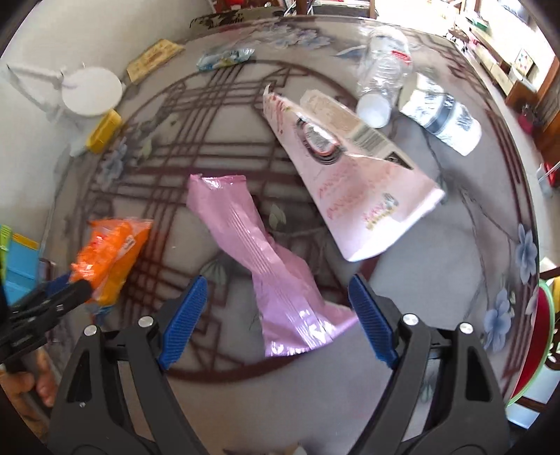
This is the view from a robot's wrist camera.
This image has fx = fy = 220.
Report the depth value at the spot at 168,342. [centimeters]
about 6.3 cm
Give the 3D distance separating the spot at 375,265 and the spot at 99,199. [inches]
about 14.2 in
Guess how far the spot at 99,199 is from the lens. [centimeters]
about 24.1 cm
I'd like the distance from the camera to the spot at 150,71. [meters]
about 0.351 m
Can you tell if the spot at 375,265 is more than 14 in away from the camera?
no
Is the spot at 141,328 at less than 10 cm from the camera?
yes
